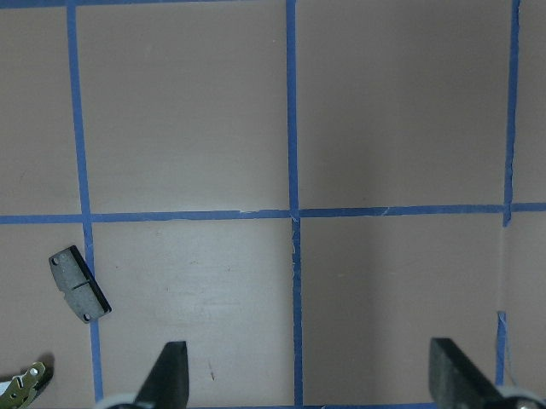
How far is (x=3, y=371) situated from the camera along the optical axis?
476 millimetres

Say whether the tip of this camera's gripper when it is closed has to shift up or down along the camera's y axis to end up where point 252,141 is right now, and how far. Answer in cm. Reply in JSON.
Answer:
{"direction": "up", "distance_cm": 13.1}

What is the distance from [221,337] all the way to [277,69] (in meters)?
0.32

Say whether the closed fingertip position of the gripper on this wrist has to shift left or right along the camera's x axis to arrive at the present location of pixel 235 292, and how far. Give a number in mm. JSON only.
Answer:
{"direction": "left", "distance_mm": 59}

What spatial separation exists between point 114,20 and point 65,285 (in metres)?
0.30

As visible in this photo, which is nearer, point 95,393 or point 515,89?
point 515,89

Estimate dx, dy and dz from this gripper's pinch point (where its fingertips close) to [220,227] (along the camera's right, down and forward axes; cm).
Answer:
(-7.6, -3.2, 29.6)

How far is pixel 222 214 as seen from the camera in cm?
45.5

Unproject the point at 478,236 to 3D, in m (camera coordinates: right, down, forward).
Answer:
(0.233, 0.035, 0.455)

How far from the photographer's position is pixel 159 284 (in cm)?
46.4

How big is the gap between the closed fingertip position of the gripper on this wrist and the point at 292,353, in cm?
33.3

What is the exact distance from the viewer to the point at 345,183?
1.477 feet

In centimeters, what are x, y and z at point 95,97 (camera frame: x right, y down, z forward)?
(-20.0, -12.2, 44.2)

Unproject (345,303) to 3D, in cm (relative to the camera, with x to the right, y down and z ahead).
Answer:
(8.3, 11.5, 46.5)

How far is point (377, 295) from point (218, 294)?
0.19 m

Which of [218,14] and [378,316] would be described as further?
[378,316]

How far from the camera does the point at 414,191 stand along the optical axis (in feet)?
1.48

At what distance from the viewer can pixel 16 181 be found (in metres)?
0.45

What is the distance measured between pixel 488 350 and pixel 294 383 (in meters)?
0.23

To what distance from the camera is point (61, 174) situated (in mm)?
451

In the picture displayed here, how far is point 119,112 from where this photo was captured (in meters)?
0.44

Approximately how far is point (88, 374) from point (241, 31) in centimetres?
44.1

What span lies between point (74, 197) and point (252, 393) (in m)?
0.31

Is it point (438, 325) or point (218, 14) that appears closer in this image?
point (218, 14)

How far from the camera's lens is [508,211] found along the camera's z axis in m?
0.45
